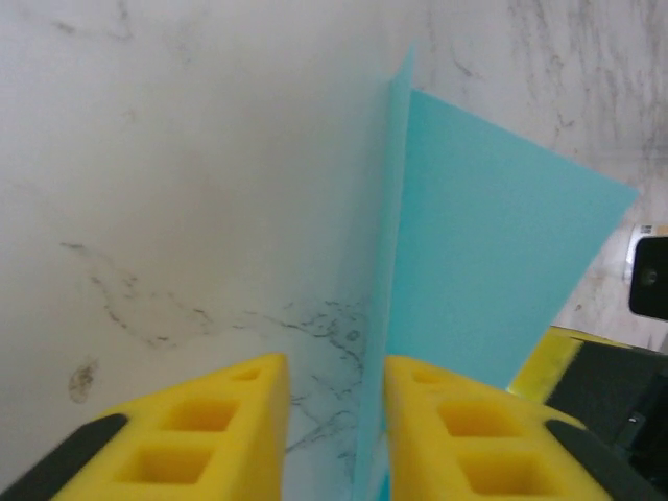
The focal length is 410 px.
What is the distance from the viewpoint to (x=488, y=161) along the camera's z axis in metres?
0.130

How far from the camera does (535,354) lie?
0.541 ft

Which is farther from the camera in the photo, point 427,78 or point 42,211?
point 427,78

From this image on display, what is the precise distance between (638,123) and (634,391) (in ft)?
0.967

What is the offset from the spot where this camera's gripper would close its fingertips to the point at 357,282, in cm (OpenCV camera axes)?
(0.7, -1.9, 3.7)

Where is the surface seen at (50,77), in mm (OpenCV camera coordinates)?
(-48, -29, 69)

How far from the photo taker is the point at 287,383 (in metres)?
0.091

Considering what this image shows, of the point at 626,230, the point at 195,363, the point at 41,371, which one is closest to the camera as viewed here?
the point at 41,371

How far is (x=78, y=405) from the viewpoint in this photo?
0.081 m

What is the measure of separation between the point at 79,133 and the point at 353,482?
0.141 metres

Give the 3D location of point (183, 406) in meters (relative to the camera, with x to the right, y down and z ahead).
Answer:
(-0.025, 0.027, 0.069)

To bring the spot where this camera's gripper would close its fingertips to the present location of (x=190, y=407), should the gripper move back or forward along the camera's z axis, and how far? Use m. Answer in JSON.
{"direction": "back", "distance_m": 0.025}

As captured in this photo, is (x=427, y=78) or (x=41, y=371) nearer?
(x=41, y=371)

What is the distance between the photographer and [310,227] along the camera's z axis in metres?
0.115

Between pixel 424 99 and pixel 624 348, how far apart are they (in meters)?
0.126

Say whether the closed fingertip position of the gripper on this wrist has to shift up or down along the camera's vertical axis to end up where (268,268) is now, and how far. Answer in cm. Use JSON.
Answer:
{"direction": "up", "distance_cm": 2.4}

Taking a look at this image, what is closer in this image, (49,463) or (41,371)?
(49,463)

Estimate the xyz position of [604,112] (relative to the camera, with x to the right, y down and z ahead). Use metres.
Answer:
(0.190, -0.095, 0.282)

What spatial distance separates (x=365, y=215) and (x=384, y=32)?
55mm

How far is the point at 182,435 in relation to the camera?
58 millimetres

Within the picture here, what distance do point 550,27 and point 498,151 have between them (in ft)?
0.393

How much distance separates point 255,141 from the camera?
9.8cm

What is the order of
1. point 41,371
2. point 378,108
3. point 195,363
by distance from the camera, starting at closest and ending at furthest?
1. point 41,371
2. point 195,363
3. point 378,108

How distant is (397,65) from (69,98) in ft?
0.306

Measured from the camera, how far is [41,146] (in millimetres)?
70

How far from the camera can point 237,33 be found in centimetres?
9.1

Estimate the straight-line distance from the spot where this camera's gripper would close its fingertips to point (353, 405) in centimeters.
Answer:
5.3
